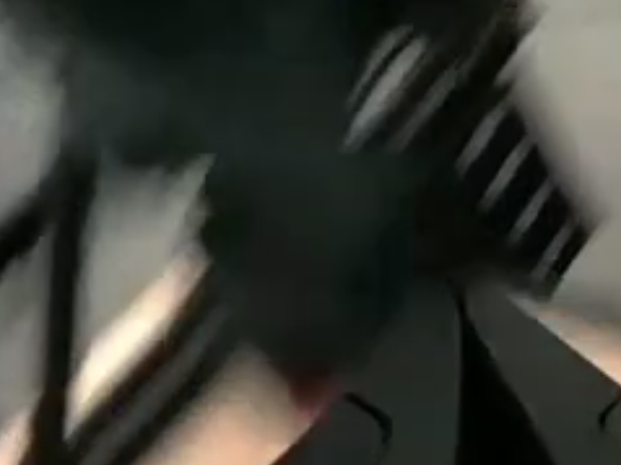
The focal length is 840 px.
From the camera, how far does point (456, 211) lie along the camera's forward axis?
64.3 cm

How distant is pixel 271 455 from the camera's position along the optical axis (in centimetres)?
47.1

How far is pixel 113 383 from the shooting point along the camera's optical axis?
0.60 m

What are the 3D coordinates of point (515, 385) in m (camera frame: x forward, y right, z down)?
(0.076, 0.019, 0.014)

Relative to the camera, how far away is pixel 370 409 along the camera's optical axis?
72 mm

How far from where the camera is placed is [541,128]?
2.225ft

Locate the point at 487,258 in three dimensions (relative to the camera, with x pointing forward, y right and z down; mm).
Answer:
(663, 141, 20)

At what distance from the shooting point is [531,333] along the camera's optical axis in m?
0.09

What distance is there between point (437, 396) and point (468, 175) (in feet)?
1.93

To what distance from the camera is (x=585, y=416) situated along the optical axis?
0.227 feet

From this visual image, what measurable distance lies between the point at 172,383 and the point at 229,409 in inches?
2.02

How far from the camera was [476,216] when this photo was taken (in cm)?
65.5

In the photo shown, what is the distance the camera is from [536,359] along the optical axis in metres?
0.08

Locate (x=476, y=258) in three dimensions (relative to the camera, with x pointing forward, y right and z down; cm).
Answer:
(65.8, 13.2, 2.0)
